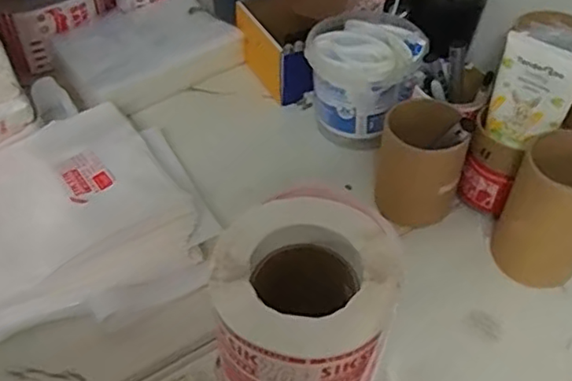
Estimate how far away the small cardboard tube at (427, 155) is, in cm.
60.8
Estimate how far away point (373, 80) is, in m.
0.641
